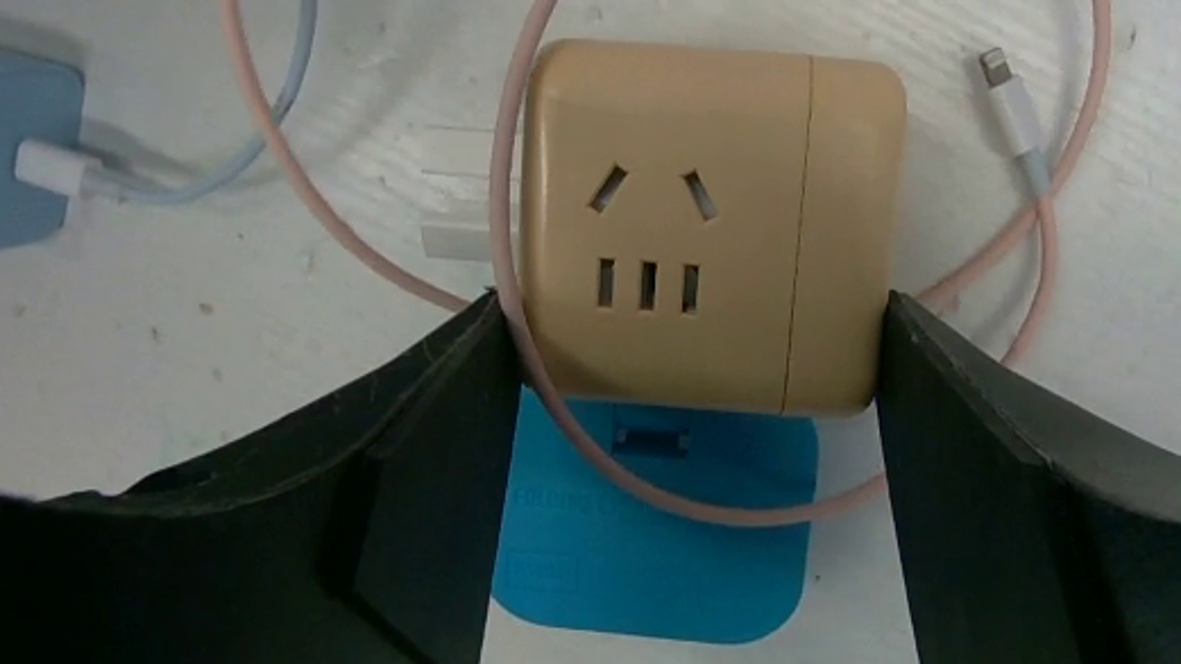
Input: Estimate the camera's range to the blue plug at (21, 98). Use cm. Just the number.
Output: 19.0
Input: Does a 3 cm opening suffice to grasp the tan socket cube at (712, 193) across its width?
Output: Nope.
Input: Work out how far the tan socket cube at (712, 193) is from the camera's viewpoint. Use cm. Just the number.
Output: 12.8
